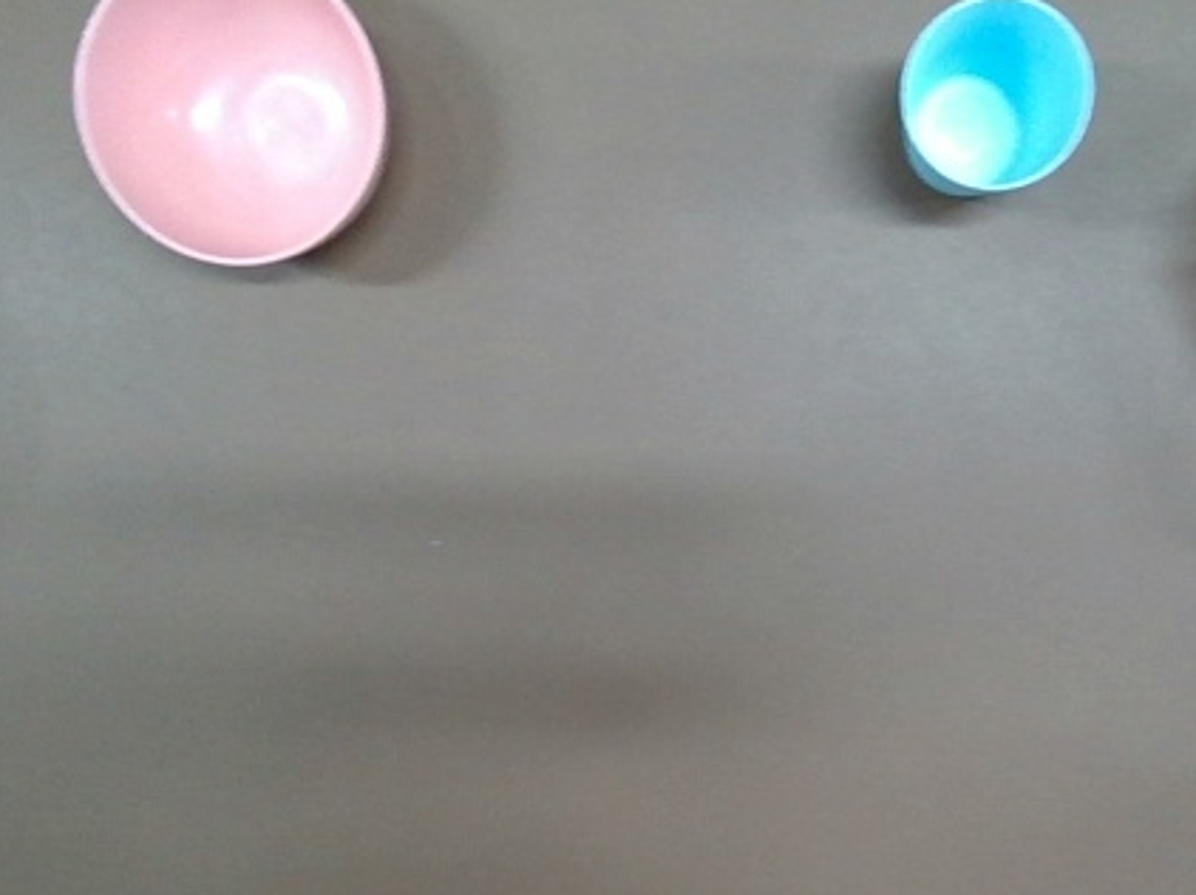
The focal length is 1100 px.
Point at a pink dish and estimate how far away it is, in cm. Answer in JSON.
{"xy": [228, 80], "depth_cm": 51.7}
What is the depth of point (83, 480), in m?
0.566
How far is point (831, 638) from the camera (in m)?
0.574
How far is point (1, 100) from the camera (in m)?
0.533
